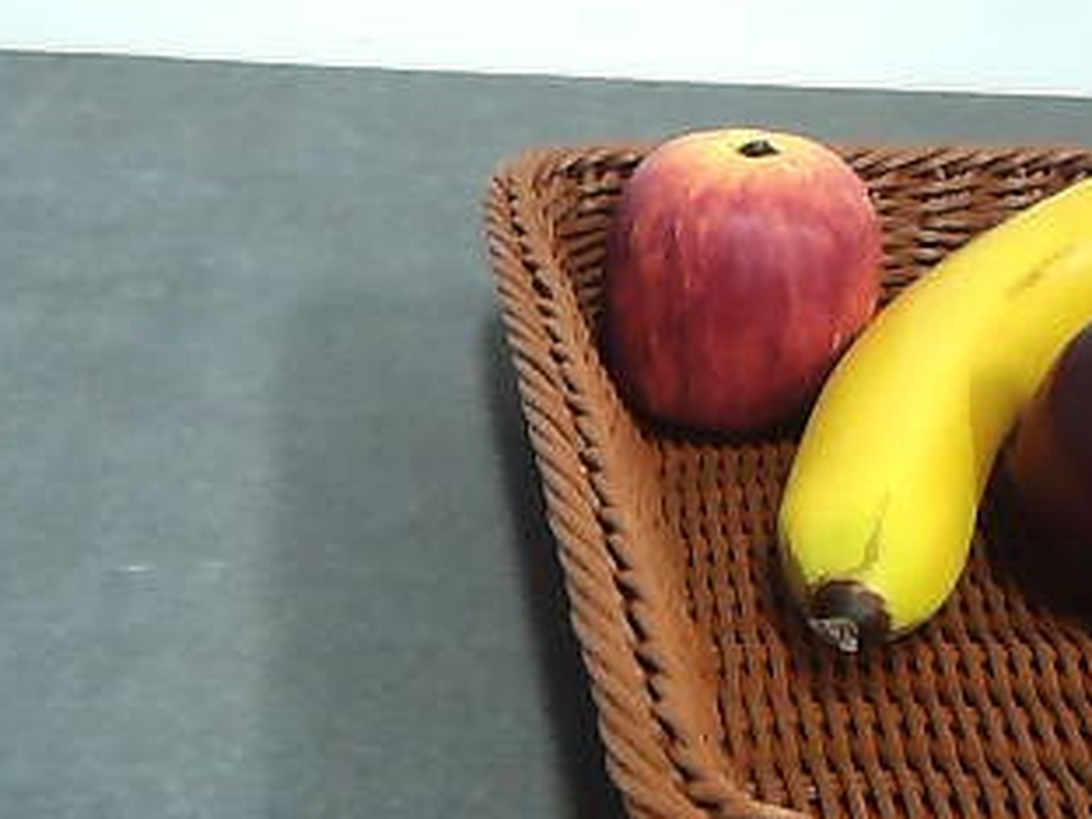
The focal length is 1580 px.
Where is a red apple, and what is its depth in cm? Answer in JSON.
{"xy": [740, 253], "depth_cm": 37.7}
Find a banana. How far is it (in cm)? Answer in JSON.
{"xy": [922, 400], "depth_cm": 35.3}
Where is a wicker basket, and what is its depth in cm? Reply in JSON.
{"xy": [929, 775], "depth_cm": 30.7}
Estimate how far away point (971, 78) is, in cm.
72.2
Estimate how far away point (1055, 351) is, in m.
0.381
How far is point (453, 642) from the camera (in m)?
0.350
